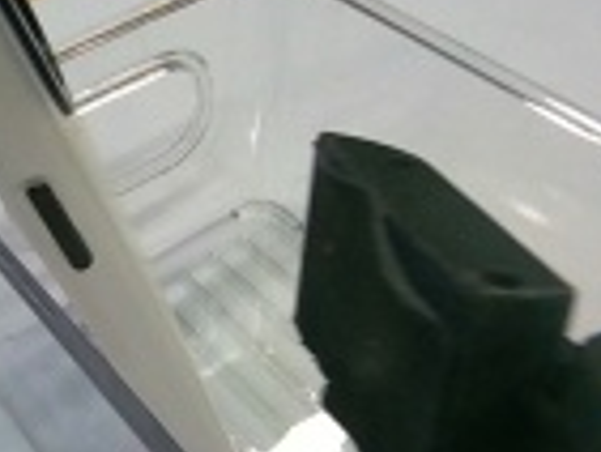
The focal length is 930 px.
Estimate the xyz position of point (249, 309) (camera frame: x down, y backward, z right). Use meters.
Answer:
(0.021, -0.235, -0.013)

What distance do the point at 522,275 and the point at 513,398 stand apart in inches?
0.43

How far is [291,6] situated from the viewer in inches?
8.92

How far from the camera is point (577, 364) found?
0.085 meters

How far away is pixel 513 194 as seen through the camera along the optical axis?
0.273 meters

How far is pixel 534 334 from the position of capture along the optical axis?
0.284ft

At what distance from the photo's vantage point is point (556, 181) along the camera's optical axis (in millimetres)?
264

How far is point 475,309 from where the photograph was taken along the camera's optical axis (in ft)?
0.278

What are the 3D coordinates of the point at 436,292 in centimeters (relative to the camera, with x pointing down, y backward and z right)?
(0.6, -8.9, 1.2)

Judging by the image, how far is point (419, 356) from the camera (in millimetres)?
90

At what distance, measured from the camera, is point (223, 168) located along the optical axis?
0.896 feet
